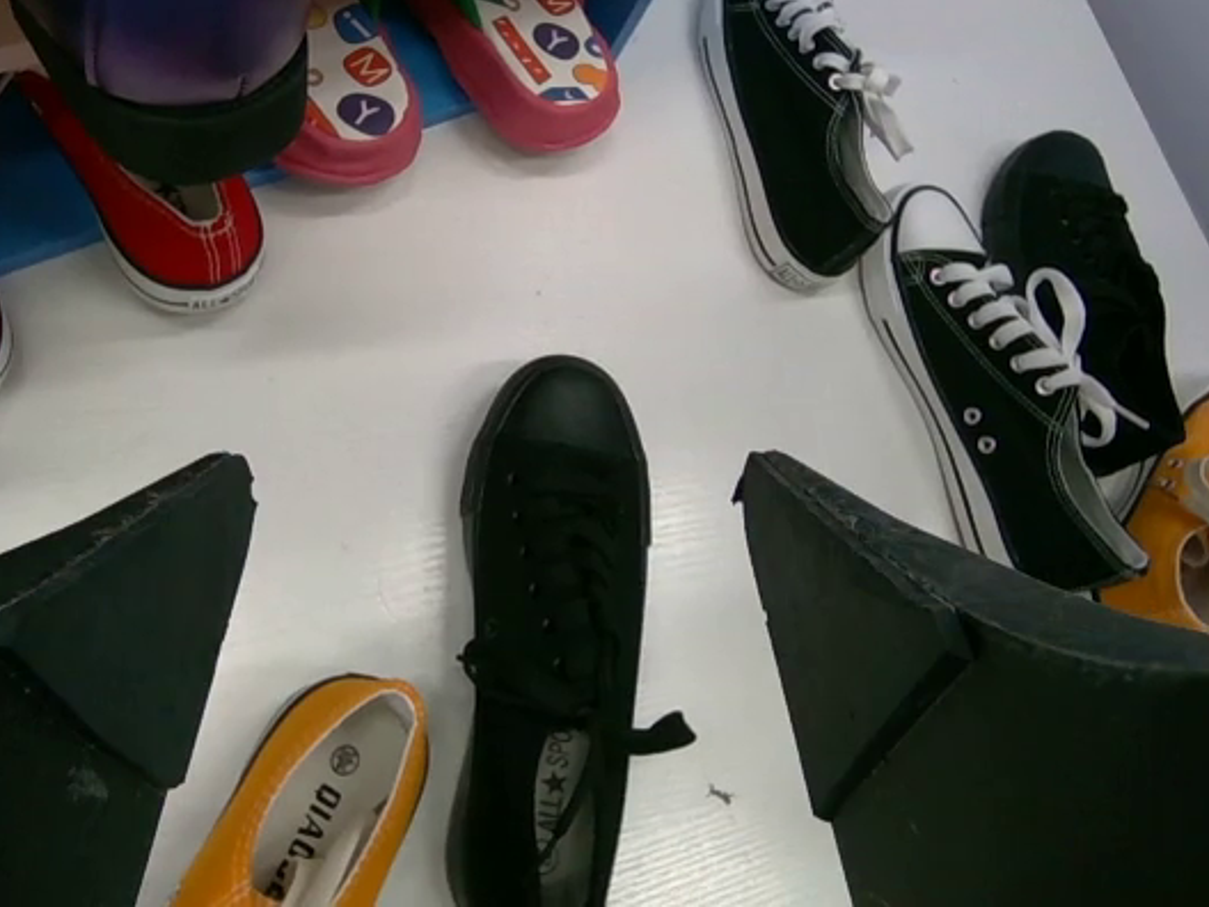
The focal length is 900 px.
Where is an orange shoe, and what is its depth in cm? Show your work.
Position in the image: (312, 825)
Opposite edges: (246, 772), (396, 851)
Apparent size = √((396 - 246)² + (851 - 772)²) = 170 px
Actual size ≈ 6.1 cm
Distance = focal length × actual size / apparent size = 900 × 6.1 / 170 = 32.3 cm
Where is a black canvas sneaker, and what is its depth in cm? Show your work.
Position in the image: (795, 92)
Opposite edges: (727, 126), (898, 84)
Apparent size = √((898 - 727)² + (126 - 84)²) = 176 px
Actual size ≈ 9.9 cm
Distance = focal length × actual size / apparent size = 900 × 9.9 / 176 = 50.6 cm
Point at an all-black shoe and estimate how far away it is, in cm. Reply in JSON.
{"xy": [1056, 209], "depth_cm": 57.6}
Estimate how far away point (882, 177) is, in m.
0.592
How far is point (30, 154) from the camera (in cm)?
41.1
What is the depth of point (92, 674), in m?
0.097
